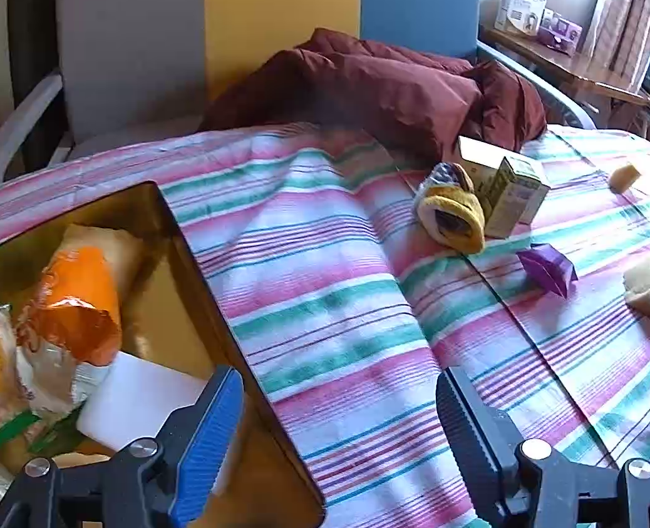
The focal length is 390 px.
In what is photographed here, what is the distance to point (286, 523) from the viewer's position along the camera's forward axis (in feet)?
0.549

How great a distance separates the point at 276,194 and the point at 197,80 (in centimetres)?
61.3

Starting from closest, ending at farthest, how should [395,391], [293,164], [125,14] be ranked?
[395,391], [293,164], [125,14]

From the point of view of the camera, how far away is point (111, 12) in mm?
610

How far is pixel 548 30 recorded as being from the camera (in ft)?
3.198

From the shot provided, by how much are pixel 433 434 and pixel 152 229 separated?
10.11 inches

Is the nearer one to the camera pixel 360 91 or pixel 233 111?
pixel 360 91

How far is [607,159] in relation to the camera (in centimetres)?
50.6

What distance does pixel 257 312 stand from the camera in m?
0.258

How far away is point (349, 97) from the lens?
405 mm

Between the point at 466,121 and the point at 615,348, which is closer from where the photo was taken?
the point at 615,348

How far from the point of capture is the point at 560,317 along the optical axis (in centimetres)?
27.3

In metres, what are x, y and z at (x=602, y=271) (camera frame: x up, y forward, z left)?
(-0.007, 0.315, -0.278)

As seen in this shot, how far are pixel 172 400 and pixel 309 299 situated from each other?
120 millimetres

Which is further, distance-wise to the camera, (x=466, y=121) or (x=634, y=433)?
(x=466, y=121)

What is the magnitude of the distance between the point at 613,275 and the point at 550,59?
0.919 m

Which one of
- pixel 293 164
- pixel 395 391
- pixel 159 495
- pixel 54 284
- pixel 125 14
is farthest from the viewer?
pixel 125 14

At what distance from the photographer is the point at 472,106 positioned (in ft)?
1.350

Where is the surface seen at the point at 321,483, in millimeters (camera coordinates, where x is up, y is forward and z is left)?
(-119, 185, 3)

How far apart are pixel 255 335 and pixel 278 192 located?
0.143 meters

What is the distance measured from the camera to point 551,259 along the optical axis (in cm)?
27.8

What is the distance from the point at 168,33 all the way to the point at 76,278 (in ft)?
2.432

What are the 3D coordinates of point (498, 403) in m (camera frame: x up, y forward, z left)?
(-0.091, 0.222, -0.112)
